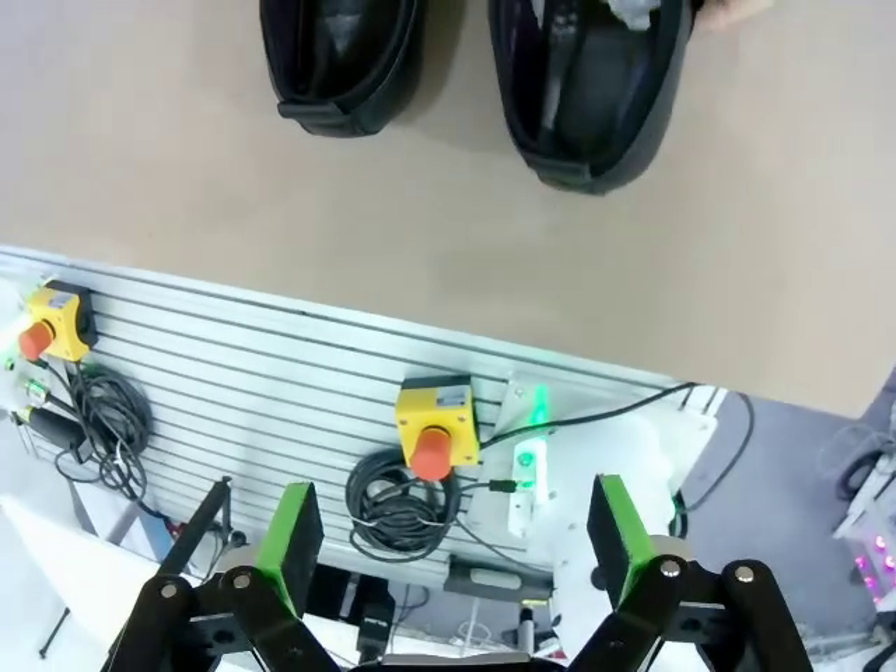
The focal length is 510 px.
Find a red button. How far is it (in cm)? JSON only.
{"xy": [430, 461], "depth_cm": 45.0}
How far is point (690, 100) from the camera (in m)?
0.24
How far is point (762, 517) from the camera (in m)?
1.64
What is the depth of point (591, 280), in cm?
30.6
